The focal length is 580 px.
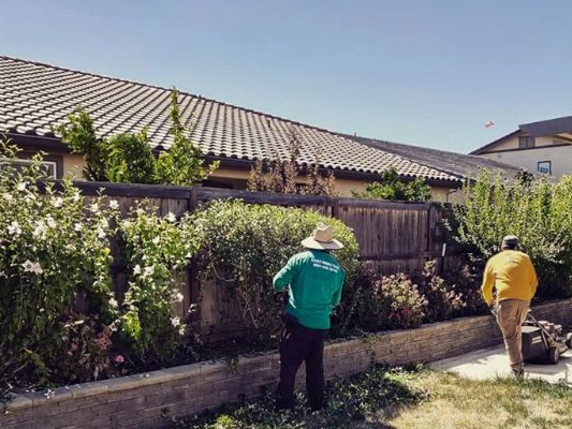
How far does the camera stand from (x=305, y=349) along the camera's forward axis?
590 cm

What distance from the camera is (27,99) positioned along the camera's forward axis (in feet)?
37.5

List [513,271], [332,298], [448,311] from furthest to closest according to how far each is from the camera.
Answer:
[448,311]
[513,271]
[332,298]

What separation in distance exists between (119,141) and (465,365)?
5.65 m

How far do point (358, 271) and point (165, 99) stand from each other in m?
10.4

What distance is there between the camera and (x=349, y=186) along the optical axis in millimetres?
14414

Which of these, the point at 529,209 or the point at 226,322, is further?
the point at 529,209

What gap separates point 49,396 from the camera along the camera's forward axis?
4.71m

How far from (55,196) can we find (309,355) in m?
2.96

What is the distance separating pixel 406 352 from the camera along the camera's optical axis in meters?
7.96

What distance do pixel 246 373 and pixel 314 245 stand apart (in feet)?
5.20

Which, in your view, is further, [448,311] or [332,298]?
[448,311]

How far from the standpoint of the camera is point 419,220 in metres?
9.97

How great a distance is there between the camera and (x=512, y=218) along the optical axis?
33.8ft

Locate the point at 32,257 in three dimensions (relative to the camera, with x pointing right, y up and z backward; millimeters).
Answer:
(-2039, -350, -4674)

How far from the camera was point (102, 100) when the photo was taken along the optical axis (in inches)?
537

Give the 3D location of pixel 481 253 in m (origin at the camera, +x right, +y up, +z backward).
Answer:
(3.55, -0.71, -10.43)

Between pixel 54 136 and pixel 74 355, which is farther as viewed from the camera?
pixel 54 136

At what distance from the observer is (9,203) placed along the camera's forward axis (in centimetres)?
485

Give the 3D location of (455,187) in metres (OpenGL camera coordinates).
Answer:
(5.03, 0.81, -17.00)

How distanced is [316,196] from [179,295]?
9.90ft

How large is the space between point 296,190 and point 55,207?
5.27 meters

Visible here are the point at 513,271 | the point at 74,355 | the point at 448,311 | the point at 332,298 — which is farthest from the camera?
the point at 448,311
